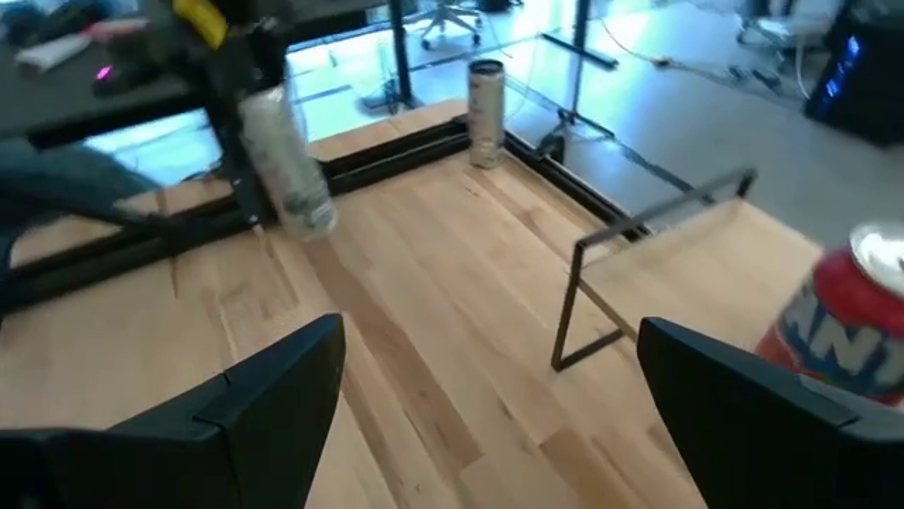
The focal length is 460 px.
Question: Suppose you skip the red canned beverage near (834,338) except when it is farther from the camera than the can near (485,69). Do you skip the red canned beverage near (834,338)?
Answer: Yes.

Question: If the camera wanted to lean toward the red canned beverage near (834,338), which way would it lean, right or left?
Answer: Right.

Question: If the arms must not cross, with one working from the image's left and the other from its right, which object goes to the right arm, the can near (485,69) or the red canned beverage near (834,338)?
Answer: The red canned beverage.

Question: In a Cartesian frame with y pointing up over the image, would subtracting the y of the can near (485,69) from the y of the red canned beverage near (834,338) give a positive or negative number?
Answer: Negative.

Question: If the robot collected items in top-down order as shown in the photo, which of the can near (485,69) or the red canned beverage near (834,338) would be collected earlier?
Answer: The can.

